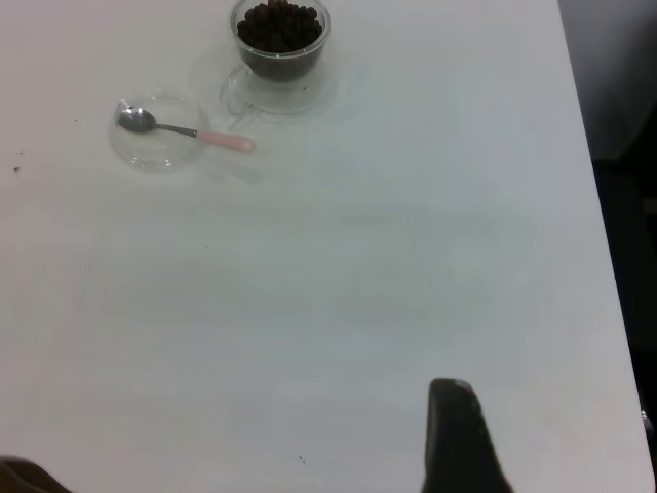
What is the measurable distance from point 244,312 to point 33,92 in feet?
0.999

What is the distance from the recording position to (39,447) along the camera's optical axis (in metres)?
0.436

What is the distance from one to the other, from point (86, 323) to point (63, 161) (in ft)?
0.524

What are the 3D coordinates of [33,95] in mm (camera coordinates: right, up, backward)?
(-271, 147, -590)

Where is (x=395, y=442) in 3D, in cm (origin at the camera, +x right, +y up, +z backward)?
(5.2, -13.6, -44.7)

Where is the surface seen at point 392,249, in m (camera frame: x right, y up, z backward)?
(0.058, 0.003, -0.524)

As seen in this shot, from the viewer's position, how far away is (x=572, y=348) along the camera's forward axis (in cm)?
48.7

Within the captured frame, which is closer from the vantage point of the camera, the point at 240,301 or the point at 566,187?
the point at 240,301

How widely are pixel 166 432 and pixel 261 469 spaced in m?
0.072

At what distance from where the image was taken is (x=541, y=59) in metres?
0.634

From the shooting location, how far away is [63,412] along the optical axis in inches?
17.69

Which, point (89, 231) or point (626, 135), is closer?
point (89, 231)

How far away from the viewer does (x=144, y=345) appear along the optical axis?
1.561ft

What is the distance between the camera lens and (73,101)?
58.9 cm

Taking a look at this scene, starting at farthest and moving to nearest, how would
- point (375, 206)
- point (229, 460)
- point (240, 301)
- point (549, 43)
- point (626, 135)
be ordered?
point (626, 135), point (549, 43), point (375, 206), point (240, 301), point (229, 460)

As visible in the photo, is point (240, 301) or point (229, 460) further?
point (240, 301)

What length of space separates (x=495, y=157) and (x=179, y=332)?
0.320 m

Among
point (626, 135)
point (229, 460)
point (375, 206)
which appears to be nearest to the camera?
point (229, 460)

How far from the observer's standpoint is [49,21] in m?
0.637

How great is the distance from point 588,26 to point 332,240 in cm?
53.6

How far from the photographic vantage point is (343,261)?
0.517 meters

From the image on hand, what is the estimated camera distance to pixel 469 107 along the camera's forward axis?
1.973 ft

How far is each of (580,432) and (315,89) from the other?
378 millimetres
